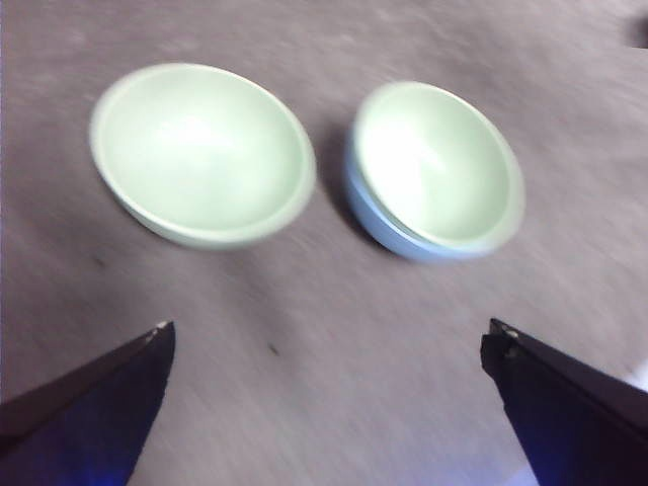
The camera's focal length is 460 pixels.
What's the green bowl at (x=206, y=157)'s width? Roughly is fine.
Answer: About 14 cm.
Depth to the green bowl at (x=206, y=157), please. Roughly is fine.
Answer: About 36 cm.
